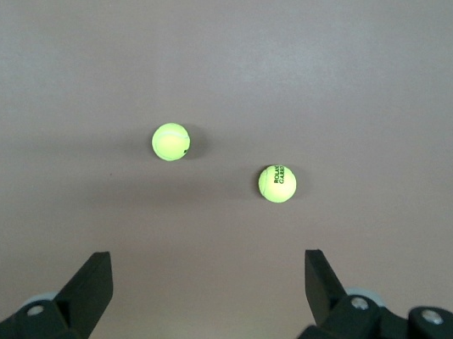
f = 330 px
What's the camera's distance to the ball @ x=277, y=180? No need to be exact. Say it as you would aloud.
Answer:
fifty-eight centimetres
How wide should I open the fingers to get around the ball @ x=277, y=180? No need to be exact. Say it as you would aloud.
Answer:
seven centimetres
